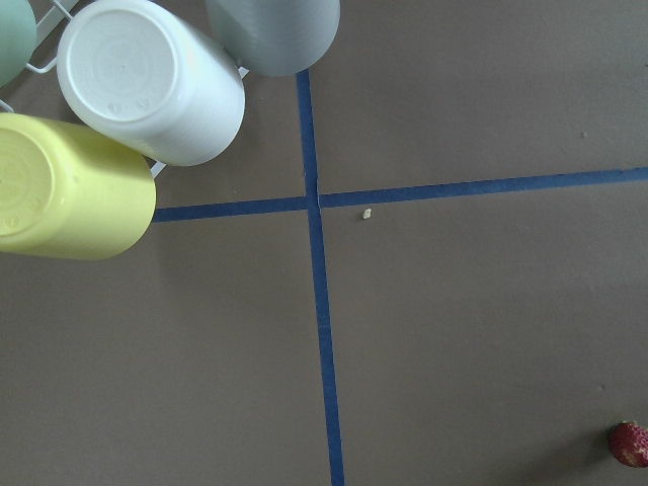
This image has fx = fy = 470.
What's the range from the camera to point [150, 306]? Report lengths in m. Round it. about 0.35 meters
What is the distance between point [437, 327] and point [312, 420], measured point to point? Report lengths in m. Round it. about 0.12 meters
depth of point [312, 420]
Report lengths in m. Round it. about 0.35 meters
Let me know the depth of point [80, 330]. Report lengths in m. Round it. about 0.35 meters
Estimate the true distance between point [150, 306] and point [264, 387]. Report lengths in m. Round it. about 0.10 meters
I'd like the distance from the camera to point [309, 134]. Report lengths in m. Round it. about 0.35 meters
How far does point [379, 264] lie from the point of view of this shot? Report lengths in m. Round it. about 0.35 meters
